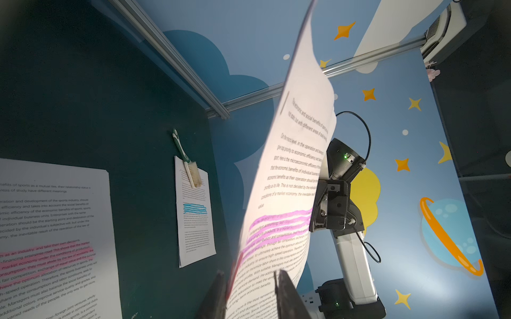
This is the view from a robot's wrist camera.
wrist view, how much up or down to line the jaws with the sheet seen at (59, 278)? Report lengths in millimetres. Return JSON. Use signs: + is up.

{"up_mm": -136}

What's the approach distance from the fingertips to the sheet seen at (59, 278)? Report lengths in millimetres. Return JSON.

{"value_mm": 92}

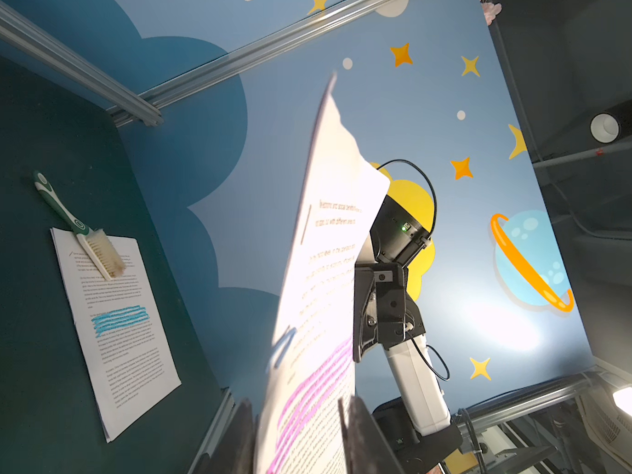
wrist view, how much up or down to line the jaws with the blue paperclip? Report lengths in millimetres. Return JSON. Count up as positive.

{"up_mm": 31}

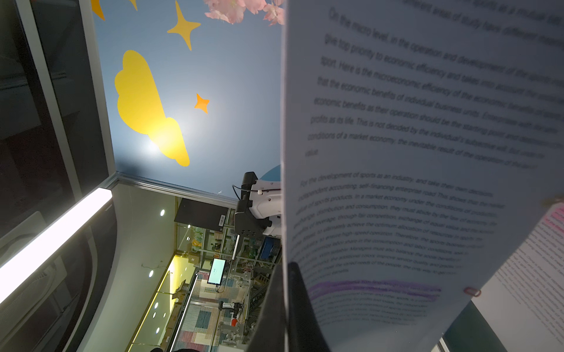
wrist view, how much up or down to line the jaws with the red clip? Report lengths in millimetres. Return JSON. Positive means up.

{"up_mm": -41}

